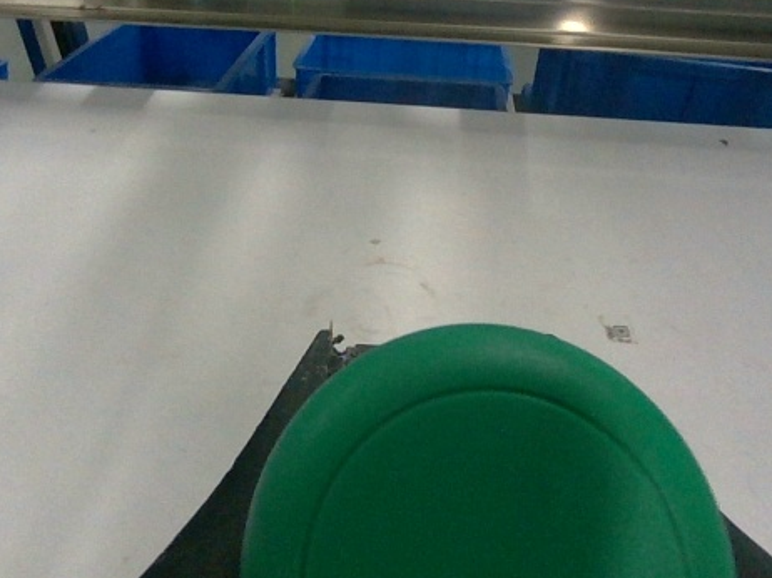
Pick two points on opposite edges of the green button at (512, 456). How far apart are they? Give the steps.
Physical size ≈ 4.6 cm
Edge pixels: (269, 456), (694, 456)
Size in pixels = 694 - 269 = 425 px
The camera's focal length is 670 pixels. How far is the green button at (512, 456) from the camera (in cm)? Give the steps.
Depth = focal length · physical size / size in pixels = 670 · 4.6 / 425 = 7.3 cm
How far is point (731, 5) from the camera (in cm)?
45.5
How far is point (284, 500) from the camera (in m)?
0.069
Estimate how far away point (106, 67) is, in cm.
146.0
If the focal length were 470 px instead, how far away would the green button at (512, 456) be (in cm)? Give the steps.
Depth = focal length · physical size / size in pixels = 470 · 4.6 / 425 = 5.1 cm
